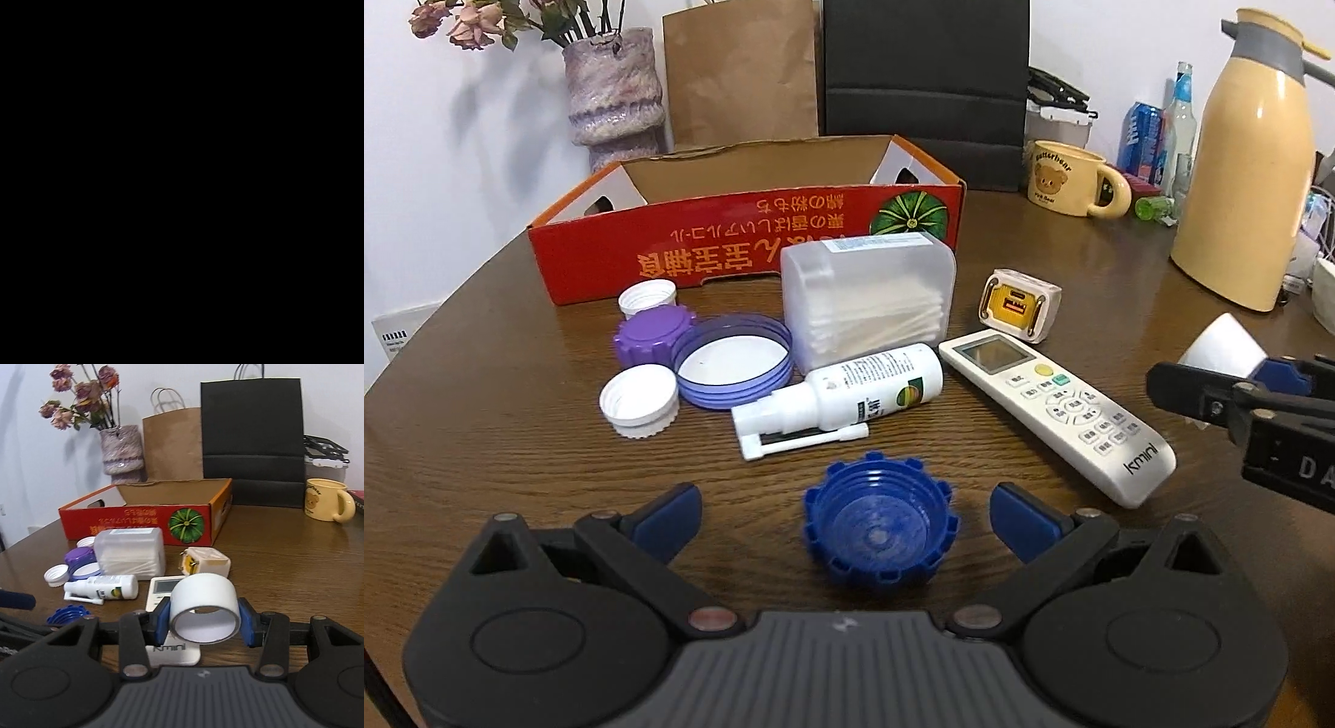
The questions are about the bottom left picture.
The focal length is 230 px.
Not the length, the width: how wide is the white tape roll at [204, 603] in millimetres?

37 millimeters

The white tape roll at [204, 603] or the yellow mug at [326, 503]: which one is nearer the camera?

the white tape roll

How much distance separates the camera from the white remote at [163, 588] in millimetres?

255 millimeters

